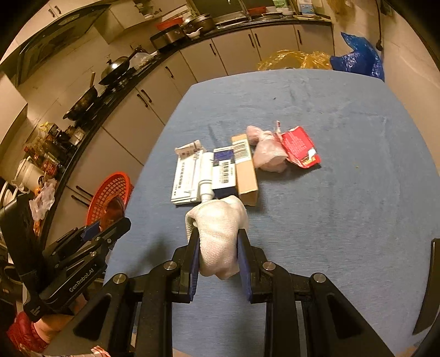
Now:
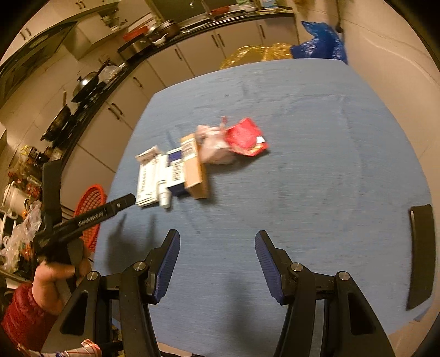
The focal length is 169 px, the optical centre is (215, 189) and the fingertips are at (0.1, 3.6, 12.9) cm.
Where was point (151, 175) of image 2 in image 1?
[190, 171]
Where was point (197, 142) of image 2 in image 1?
[249, 144]
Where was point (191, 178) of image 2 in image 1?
[245, 183]
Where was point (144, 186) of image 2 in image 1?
[182, 183]
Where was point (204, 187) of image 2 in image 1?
[256, 195]
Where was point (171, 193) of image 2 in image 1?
[214, 195]
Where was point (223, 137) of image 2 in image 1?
[281, 144]
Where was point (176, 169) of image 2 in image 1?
[225, 170]
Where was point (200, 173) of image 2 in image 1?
[255, 179]
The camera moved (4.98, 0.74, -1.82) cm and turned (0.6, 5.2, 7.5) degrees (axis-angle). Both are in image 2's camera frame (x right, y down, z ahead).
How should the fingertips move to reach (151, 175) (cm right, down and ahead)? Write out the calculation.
Match in image 1: (190, 171)
Lens distortion: too large to triangulate
Depth by eye: about 31.2 cm
Right of the camera: about -12.5 cm
Down from the camera: about -2.9 cm
From the fingertips = (right, down, depth) - fingertips = (-12.5, -2.9, 31.2) - (0.1, 3.6, 12.9) = (-12.6, -6.5, 18.3) cm
Between the fingers? no
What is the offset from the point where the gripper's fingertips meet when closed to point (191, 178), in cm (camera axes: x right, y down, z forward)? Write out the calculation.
Match in image 1: (245, 183)
Lens distortion: small
Without the rotation = (245, 183) rotated by (-0.6, -5.2, -7.5) degrees = (229, 182)
Disparity in x = 229 - 191 = 38 px
Pixels from centre = 229 - 215 = 14 px
Depth = (focal length * move right - pixels from centre * move ahead) / disparity = (169 * 4.98 - 14 * (-1.82)) / 38 = (841.62 - (-25.48)) / 38 = 867.1 / 38 = 22.8 cm
Right of the camera = (x - centre x) * depth / focal length = (191 - 215) * 22.8 / 169 = -3.2 cm
Down from the camera = (y - centre y) * depth / focal length = (178 - 189) * 22.8 / 169 = -1.5 cm
From the fingertips = (right, down, depth) - fingertips = (-3.2, -1.5, 22.8) - (0.1, 3.6, 12.9) = (-3.3, -5.1, 9.9) cm
Between the fingers? no
